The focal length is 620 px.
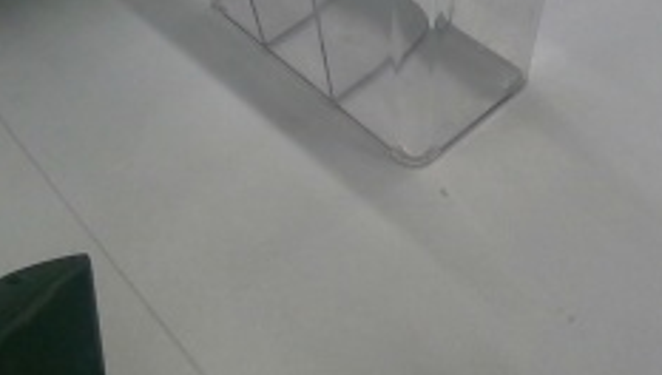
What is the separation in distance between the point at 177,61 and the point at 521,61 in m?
0.131

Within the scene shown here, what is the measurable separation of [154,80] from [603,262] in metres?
0.174

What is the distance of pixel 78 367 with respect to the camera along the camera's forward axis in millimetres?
80

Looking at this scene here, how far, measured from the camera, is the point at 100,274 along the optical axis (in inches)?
7.77

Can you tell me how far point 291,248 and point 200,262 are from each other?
2.9 centimetres

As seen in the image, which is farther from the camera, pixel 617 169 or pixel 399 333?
pixel 617 169

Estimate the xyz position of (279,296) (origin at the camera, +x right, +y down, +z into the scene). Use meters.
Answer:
(-0.015, 0.033, 0.185)

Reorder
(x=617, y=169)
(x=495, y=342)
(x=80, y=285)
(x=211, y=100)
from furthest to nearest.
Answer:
(x=211, y=100)
(x=617, y=169)
(x=495, y=342)
(x=80, y=285)

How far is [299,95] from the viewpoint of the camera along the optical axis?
0.231m

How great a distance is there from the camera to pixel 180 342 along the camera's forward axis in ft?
0.592

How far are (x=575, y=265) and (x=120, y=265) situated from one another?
5.54 inches

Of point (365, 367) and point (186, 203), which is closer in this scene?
point (365, 367)

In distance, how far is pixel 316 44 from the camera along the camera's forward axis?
0.686 ft

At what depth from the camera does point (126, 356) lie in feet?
0.590

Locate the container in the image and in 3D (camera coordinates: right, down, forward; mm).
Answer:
(373, 12), at (12, -47, 172)

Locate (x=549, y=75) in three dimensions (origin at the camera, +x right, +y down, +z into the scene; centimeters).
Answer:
(7.8, -4.0, 22.2)

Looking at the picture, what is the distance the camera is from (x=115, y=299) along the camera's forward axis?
0.628 feet

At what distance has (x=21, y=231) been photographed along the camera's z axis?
211 mm
